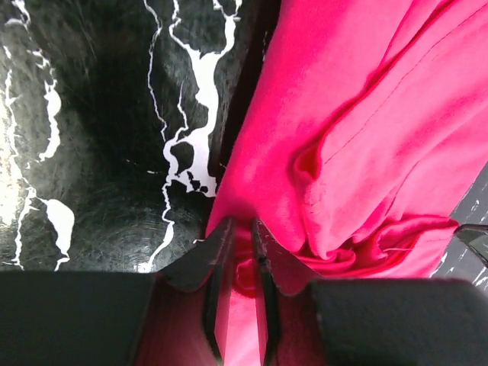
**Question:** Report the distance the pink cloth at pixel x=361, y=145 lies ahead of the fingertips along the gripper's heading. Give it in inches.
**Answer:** 1.1

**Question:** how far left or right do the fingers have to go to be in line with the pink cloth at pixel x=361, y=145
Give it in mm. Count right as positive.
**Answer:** +59

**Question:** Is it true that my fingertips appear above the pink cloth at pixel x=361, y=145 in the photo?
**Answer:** no

